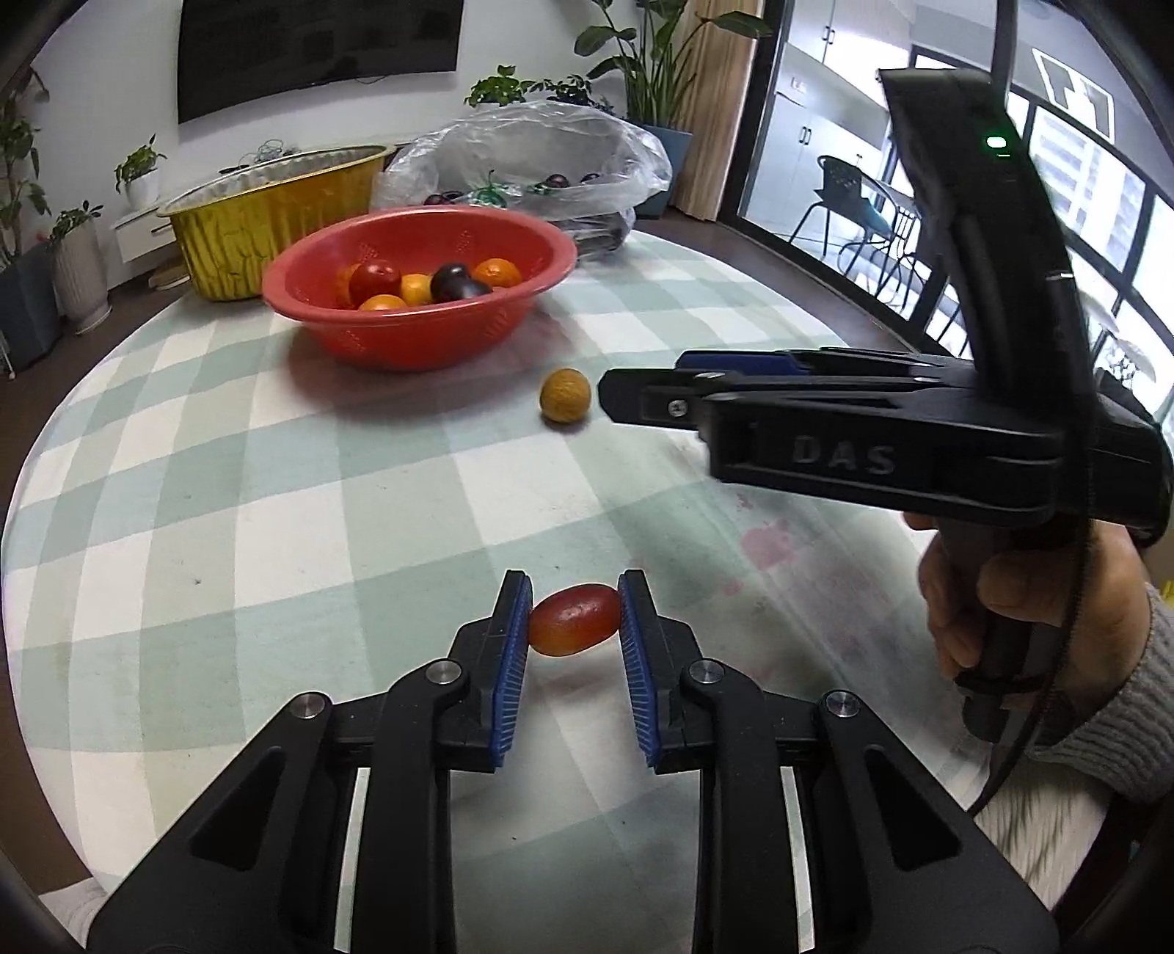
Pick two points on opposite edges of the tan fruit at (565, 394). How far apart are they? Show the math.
True size ≈ 2.9 cm
Endpoints: (565, 368), (565, 426)
Apparent size = 426 - 368 = 58 px
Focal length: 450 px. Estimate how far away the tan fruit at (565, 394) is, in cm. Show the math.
Distance from the camera = focal length · true size / apparent size = 450 · 2.9 / 58 = 22.5 cm
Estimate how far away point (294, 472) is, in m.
0.185
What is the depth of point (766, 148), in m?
2.093
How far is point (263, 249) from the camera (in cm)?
26.8
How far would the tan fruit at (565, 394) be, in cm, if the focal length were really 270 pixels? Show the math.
Distance from the camera = focal length · true size / apparent size = 270 · 2.9 / 58 = 13.5 cm
